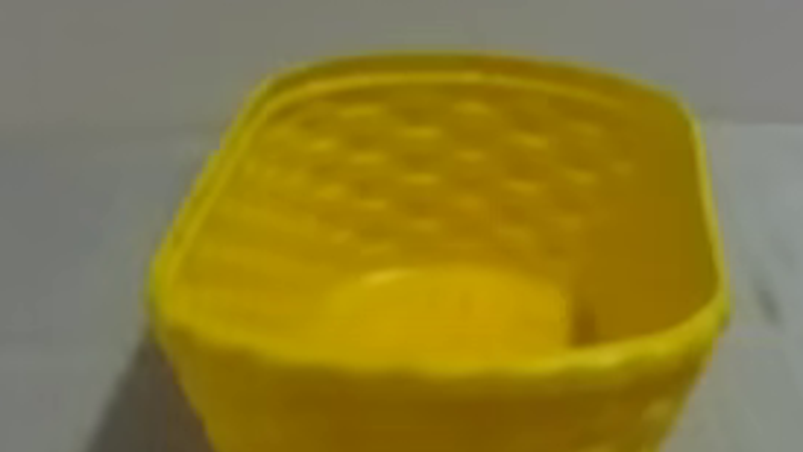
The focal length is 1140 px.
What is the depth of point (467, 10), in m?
0.664
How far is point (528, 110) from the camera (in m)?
0.510
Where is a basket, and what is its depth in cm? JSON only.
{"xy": [438, 300], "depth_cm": 54.2}
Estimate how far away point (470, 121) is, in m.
0.518
